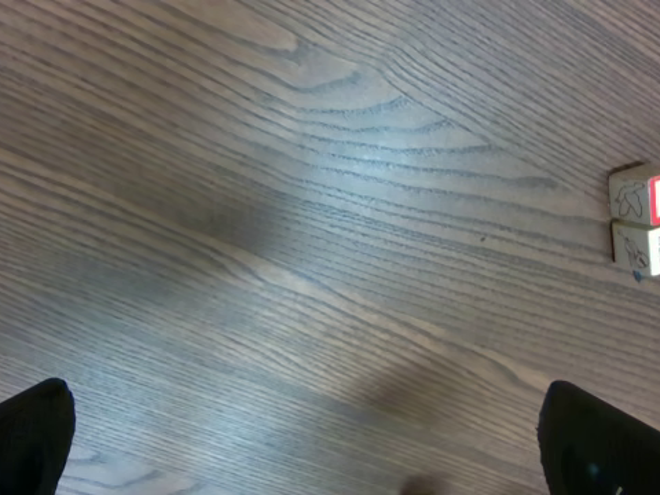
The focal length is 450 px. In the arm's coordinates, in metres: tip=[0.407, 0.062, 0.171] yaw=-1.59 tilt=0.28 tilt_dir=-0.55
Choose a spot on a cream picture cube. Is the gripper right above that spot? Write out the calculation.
Cream picture cube: pixel (651, 248)
Where the gripper would land: (255, 240)
Error right in the picture ≈ 0.242 m
Error up in the picture ≈ -0.002 m
Picture right, in the arm's axes = (cos(yaw), sin(yaw)) = (cos(-1.59), sin(-1.59)) = (-0.019, -1.000)
Picture up, in the arm's axes = (-sin(yaw), cos(yaw)) = (1.000, -0.019)
Move = error right × picture right + error up × picture up = 0.242 × (-0.019, -1.000) + (-0.002) × (1.000, -0.019) = (-0.007, -0.242) m
New position = tip + move = (0.407, 0.062) + (-0.007, -0.242) = (0.400, -0.180) m
Distance to move = √((-0.007)² + (-0.242)²) = 0.242 m
Lined up (within 0.02 m)? 0.242 ≥ 0.02, so no
